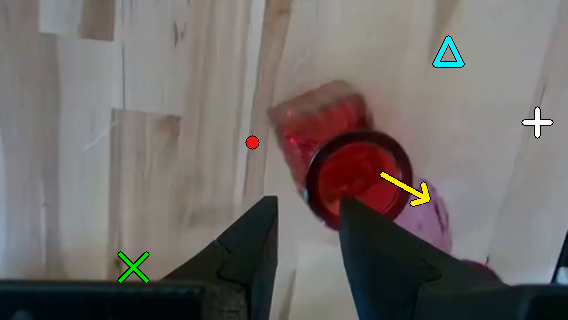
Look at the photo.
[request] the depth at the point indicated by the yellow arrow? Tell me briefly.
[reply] The point indicated by the yellow arrow sits about 23.7 cm away.
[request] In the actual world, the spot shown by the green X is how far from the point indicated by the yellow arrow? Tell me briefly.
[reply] 20.7 cm
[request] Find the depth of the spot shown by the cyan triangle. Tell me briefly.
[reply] 21.5 cm, roughly.
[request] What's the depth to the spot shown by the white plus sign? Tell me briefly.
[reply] That's 22.7 cm.
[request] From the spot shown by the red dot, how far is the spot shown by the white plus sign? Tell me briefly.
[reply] 18.6 cm
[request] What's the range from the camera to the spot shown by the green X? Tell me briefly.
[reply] That's 24.4 cm.
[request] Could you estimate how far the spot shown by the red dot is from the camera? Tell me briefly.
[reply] Roughly 22.5 cm from the viewpoint.
